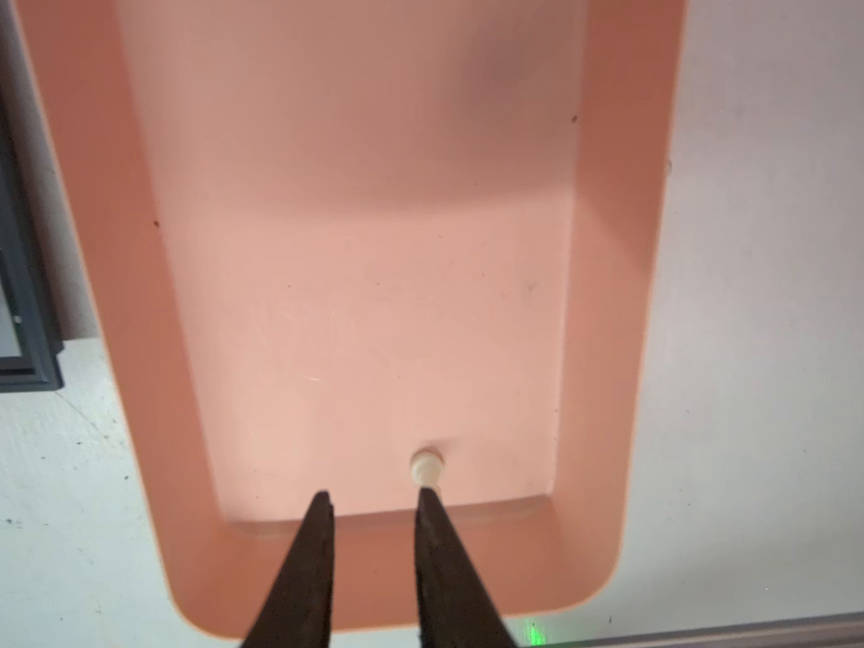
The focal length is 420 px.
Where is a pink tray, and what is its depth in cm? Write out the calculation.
Position in the image: (630, 290)
Edges: (86, 269), (653, 269)
Apparent span = 653 - 86 = 567 px
Physical span ~ 18.6 cm
Distance from the camera = focal length * physical span / apparent span = 420 * 18.6 / 567 = 13.8 cm
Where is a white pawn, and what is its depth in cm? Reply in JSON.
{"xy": [426, 464], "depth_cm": 20.0}
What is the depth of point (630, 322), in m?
0.151
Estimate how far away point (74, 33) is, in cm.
13.1
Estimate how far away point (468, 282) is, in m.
0.180
